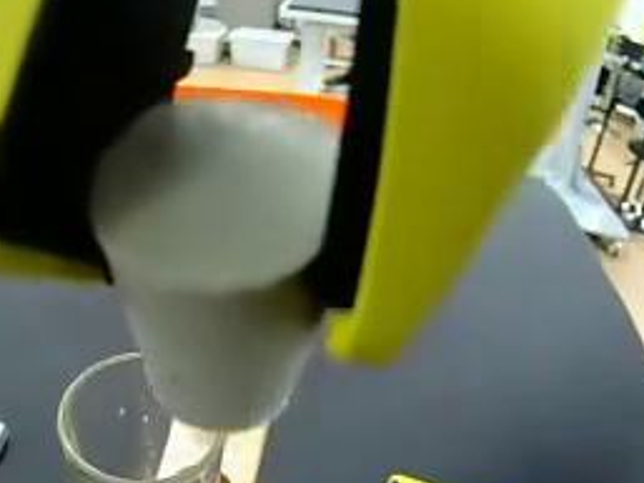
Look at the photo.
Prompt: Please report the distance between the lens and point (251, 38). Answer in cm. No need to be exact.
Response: Roughly 334 centimeters.

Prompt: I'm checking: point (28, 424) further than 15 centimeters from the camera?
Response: Yep

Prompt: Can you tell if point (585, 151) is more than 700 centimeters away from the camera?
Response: Nope

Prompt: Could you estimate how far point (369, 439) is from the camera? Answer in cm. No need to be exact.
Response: Roughly 30 centimeters.

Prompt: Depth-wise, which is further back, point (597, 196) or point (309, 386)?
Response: Farther: point (597, 196)

